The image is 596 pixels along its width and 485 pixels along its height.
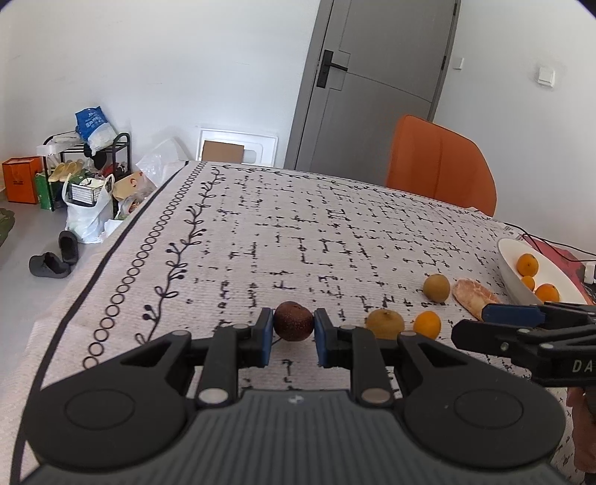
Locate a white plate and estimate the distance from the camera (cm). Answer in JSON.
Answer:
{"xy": [516, 284], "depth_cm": 24.4}

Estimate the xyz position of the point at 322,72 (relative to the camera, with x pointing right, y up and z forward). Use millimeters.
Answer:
(153, 1003, 1342)

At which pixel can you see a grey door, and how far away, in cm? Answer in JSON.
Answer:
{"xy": [376, 78], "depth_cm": 137.8}

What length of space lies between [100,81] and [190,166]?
1.60 metres

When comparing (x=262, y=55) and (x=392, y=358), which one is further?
(x=262, y=55)

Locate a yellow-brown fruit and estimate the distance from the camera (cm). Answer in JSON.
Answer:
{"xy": [384, 323], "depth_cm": 17.8}

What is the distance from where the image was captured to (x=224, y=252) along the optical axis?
23.6 centimetres

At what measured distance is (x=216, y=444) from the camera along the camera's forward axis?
4.3 centimetres

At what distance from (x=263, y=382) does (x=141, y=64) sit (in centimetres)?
179.6

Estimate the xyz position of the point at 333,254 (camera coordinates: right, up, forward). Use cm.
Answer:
(3.6, -0.5, 26.4)

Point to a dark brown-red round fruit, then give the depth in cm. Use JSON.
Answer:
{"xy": [293, 322], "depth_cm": 14.0}

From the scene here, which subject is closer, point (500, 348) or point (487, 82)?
point (500, 348)

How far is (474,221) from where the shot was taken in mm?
469

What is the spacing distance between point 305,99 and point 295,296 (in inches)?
59.69

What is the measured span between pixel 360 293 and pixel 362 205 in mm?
201

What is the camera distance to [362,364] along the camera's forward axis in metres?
0.07

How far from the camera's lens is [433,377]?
62 mm

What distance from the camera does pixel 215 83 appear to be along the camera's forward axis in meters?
1.33

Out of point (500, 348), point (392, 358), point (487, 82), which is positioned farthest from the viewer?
point (487, 82)

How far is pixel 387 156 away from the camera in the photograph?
1.65m

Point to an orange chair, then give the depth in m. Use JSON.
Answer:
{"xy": [440, 164], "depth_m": 0.770}

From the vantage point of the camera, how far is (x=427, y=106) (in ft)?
4.87
